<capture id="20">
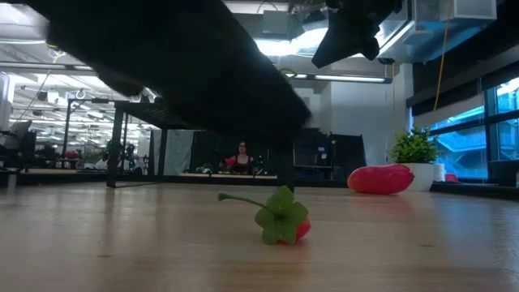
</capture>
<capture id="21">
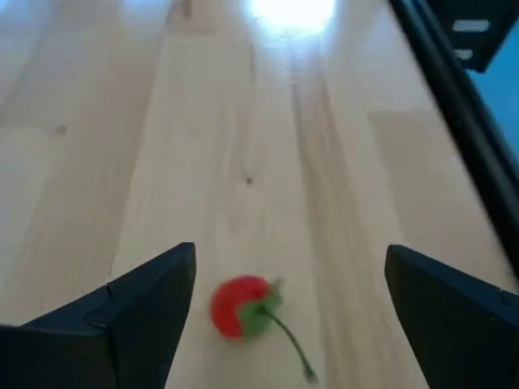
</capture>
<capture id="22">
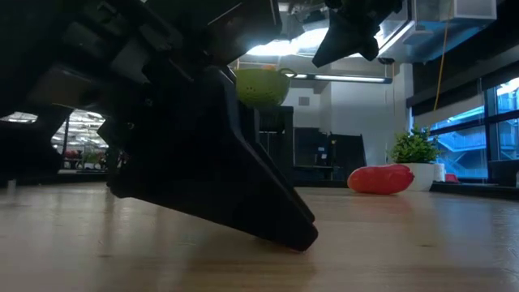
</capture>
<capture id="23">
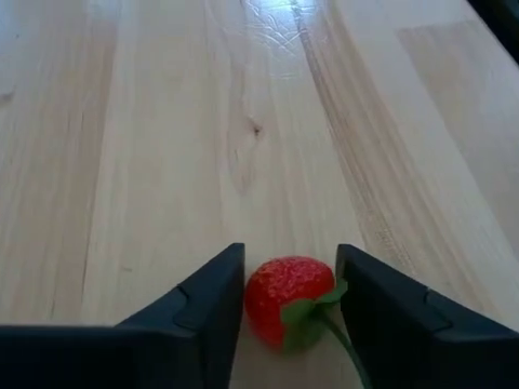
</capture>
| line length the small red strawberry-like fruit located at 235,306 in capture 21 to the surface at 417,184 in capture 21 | 12.1 centimeters. |
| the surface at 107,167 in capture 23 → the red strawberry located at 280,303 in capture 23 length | 9.3 centimeters. |
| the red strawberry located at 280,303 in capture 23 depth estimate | 9.2 centimeters. |
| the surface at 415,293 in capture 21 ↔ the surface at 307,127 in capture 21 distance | 14.7 centimeters. |
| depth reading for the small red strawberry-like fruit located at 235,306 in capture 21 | 14.3 centimeters. |
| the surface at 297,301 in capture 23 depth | 9.1 centimeters. |
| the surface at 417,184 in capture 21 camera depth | 19.4 centimeters. |
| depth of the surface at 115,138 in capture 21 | 21.4 centimeters. |
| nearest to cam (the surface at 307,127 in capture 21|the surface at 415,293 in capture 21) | The surface at 415,293 in capture 21. |
